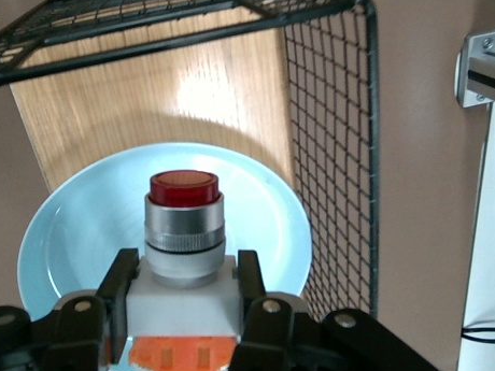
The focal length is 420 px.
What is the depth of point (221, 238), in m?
0.140
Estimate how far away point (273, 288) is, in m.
0.294
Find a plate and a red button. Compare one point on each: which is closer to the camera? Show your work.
Plate: pixel (92, 217), depth ≈ 25.8 cm
Red button: pixel (178, 189), depth ≈ 13.3 cm
Depths: 13.3 < 25.8
Answer: red button
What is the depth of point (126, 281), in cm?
13.8
